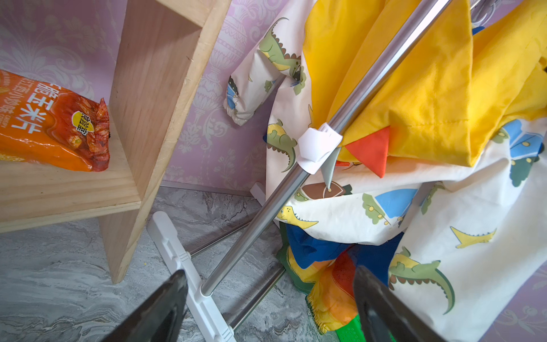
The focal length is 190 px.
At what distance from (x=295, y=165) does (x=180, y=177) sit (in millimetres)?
478

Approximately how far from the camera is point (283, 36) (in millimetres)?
300

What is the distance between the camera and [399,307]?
0.068 m

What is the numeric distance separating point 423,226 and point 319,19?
0.298 meters

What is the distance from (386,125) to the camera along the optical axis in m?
0.180

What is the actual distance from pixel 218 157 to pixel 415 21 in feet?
1.736

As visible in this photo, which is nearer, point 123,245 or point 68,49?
point 123,245

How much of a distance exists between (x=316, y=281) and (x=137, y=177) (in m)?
0.437

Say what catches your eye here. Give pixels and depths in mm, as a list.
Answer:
- bag [44, 133]: 188 mm

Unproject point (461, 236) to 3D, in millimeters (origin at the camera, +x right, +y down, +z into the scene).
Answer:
(231, 78, 233)

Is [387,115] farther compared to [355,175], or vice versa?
[355,175]

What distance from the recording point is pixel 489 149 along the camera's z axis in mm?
197

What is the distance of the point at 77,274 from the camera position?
32.2 cm

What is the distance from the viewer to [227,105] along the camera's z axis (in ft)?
1.592

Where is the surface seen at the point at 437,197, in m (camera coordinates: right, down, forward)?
(0.216, 0.036, 0.250)

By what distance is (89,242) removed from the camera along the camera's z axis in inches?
14.15

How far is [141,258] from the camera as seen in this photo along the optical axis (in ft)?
1.274

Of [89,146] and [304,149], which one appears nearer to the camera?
[304,149]
